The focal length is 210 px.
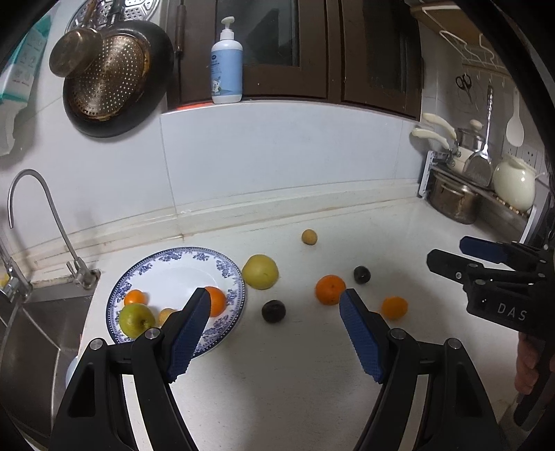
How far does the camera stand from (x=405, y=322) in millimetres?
234

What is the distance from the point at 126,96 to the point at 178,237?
0.960ft

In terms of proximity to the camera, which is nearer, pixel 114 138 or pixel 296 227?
pixel 114 138

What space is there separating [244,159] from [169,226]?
19.9 centimetres

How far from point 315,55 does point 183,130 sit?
1.139 ft

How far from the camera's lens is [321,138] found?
411 millimetres

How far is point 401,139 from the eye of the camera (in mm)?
474

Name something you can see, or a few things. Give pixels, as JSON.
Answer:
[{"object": "sink", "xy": [31, 333]}]

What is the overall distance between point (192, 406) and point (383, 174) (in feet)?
2.07

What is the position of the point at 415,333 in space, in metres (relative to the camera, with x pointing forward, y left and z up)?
(0.216, -0.187, -0.129)

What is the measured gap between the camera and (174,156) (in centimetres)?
33.8

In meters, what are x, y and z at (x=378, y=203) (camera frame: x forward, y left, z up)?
(0.534, -0.286, 0.088)

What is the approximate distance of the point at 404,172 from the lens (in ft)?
1.78

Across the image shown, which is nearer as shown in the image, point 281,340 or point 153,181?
point 281,340

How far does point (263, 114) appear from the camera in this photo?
0.35m

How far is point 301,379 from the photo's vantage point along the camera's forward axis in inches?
7.32

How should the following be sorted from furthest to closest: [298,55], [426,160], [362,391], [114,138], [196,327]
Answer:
[426,160]
[298,55]
[114,138]
[362,391]
[196,327]

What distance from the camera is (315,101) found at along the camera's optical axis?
1.388ft
